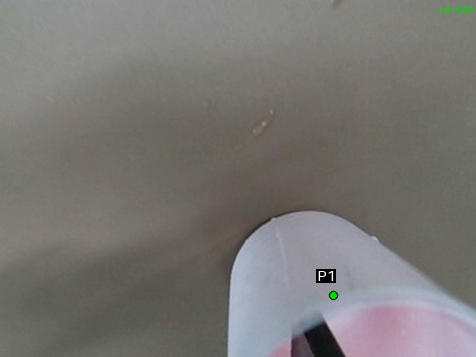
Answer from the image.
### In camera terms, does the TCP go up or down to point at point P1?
Up.

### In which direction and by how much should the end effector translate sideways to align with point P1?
Right: 5.5 centimeters.

